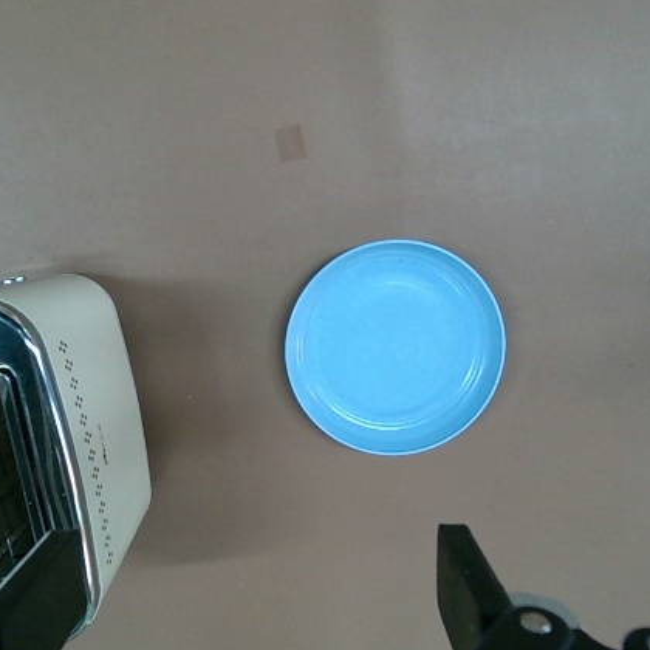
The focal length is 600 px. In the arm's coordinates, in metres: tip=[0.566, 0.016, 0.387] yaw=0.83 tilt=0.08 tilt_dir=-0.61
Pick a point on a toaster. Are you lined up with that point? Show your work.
Toaster: pixel (10, 369)
Spot straight below the gripper: (286, 308)
Error right in the image ≈ -0.169 m
Error up in the image ≈ -0.004 m
Image right, in the arm's axes = (cos(yaw), sin(yaw)) = (cos(0.83), sin(0.83)) = (0.675, 0.738)
Image up, in the arm's axes = (-sin(yaw), cos(yaw)) = (-0.738, 0.675)
Move = error right × image right + error up × image up = -0.169 × (0.675, 0.738) + (-0.004) × (-0.738, 0.675) = (-0.111, -0.127) m
New position = tip + move = (0.566, 0.016) + (-0.111, -0.127) = (0.455, -0.111) m
Distance to move = √((-0.111)² + (-0.127)²) = 0.169 m
Lined up (within 0.02 m)? 0.169 ≥ 0.02, so no
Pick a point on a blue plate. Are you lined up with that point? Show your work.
Blue plate: pixel (395, 333)
Spot straight below the gripper: (286, 308)
Error right in the image ≈ 0.099 m
Error up in the image ≈ -0.024 m
Image right, in the arm's axes = (cos(yaw), sin(yaw)) = (cos(0.83), sin(0.83)) = (0.675, 0.738)
Image up, in the arm's axes = (-sin(yaw), cos(yaw)) = (-0.738, 0.675)
Move = error right × image right + error up × image up = 0.099 × (0.675, 0.738) + (-0.024) × (-0.738, 0.675) = (0.085, 0.057) m
New position = tip + move = (0.566, 0.016) + (0.085, 0.057) = (0.651, 0.073) m
Distance to move = √(0.085² + 0.057²) = 0.102 m
Lined up (within 0.02 m)? 0.102 ≥ 0.02, so no
